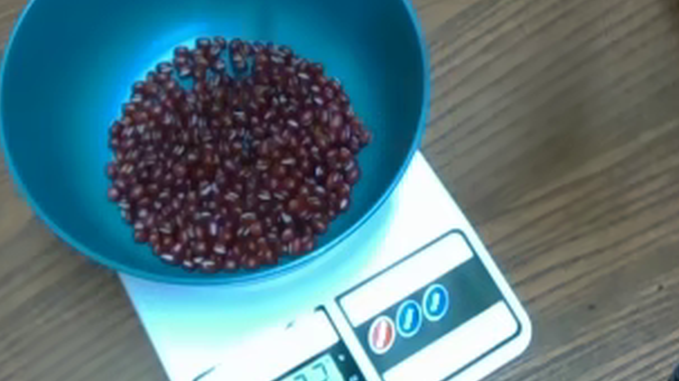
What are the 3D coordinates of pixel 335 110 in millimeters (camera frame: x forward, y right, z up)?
(339, -2, 37)

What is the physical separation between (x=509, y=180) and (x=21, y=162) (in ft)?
0.77

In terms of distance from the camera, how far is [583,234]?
0.37 meters

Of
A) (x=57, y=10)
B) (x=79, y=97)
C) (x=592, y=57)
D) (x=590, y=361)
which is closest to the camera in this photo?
(x=57, y=10)

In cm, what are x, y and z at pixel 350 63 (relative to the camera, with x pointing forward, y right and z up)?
(34.3, 0.5, 6.0)

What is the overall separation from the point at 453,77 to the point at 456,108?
1.9cm

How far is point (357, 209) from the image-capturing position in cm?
31.5

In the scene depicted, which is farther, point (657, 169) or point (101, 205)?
point (657, 169)

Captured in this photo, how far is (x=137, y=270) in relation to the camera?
0.835ft

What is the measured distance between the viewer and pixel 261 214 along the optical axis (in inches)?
12.43

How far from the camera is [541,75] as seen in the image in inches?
15.74

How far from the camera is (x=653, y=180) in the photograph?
0.38m

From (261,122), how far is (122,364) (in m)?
0.13

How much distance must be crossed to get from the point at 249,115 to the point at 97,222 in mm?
84

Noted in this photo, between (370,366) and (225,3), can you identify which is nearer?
(370,366)

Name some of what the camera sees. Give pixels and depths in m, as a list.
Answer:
- white scale (337, 359): 0.323 m
- blue bowl (214, 90): 0.340 m

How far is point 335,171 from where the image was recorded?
326mm

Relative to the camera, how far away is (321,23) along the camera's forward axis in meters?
0.34
